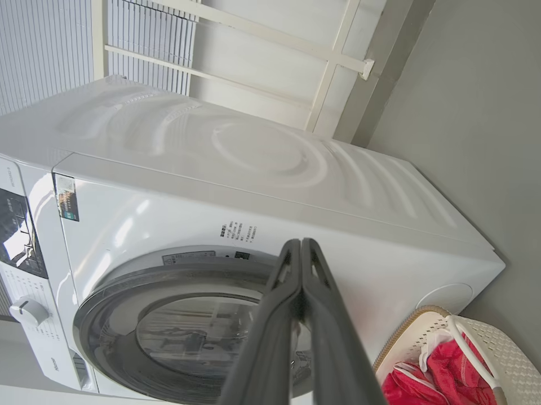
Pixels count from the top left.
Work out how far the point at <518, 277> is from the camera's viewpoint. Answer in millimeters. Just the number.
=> 437
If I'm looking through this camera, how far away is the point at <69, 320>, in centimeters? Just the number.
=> 51.3
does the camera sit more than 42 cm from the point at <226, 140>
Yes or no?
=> yes
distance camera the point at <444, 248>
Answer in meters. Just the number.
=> 0.426
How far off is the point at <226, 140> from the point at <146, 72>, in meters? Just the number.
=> 0.816
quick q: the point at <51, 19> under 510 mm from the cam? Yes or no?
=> no
